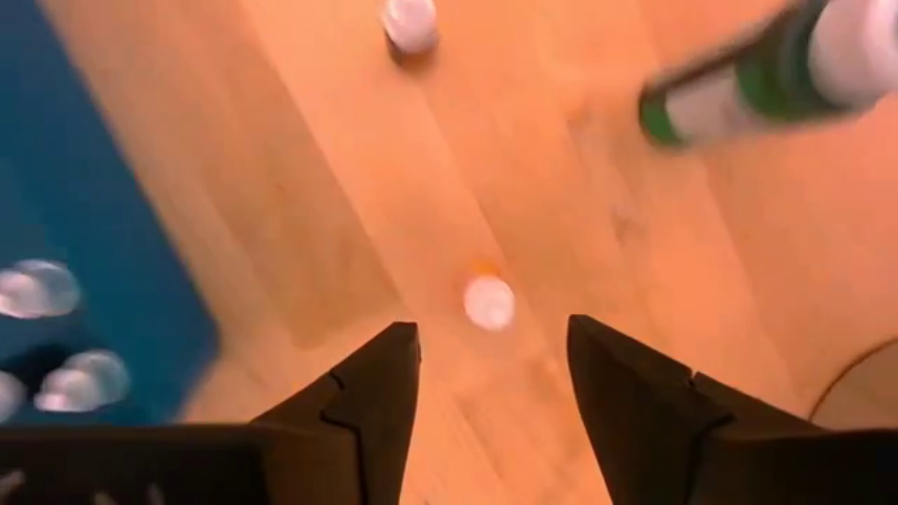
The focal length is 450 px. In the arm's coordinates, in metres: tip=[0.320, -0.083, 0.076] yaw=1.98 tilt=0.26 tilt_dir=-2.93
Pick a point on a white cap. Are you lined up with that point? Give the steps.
White cap: at (490, 300)
Spot straight below the gripper: (475, 298)
Error right in the picture ~ 0.004 m
Error up in the picture ~ -0.001 m
Picture right, in the arm's axes = (cos(yaw), sin(yaw)) = (cos(1.98), sin(1.98)) = (-0.398, 0.917)
Picture up, in the arm's axes = (-sin(yaw), cos(yaw)) = (-0.917, -0.398)
Move = error right * picture right + error up * picture up = 0.004 * (-0.398, 0.917) + (-0.001) * (-0.917, -0.398) = (-0.001, 0.004) m
New position = tip + move = (0.320, -0.083) + (-0.001, 0.004) = (0.319, -0.079) m
Distance to move = sqrt((-0.001)**2 + 0.004**2) = 0.004 m
Lined up (within 0.02 m)? 0.004 < 0.02, so yes
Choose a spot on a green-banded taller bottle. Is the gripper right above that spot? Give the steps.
Green-banded taller bottle: at (758, 76)
Spot straight below the gripper: (475, 298)
Error right in the picture ~ 0.074 m
Error up in the picture ~ 0.066 m
Picture right, in the arm's axes = (cos(yaw), sin(yaw)) = (cos(1.98), sin(1.98)) = (-0.398, 0.917)
Picture up, in the arm's axes = (-sin(yaw), cos(yaw)) = (-0.917, -0.398)
Move = error right * picture right + error up * picture up = 0.074 * (-0.398, 0.917) + 0.066 * (-0.917, -0.398) = (-0.090, 0.042) m
New position = tip + move = (0.320, -0.083) + (-0.090, 0.042) = (0.230, -0.041) m
Distance to move = sqrt((-0.090)**2 + 0.042**2) = 0.099 m
Lined up (within 0.02 m)? 0.099 >= 0.02, so no
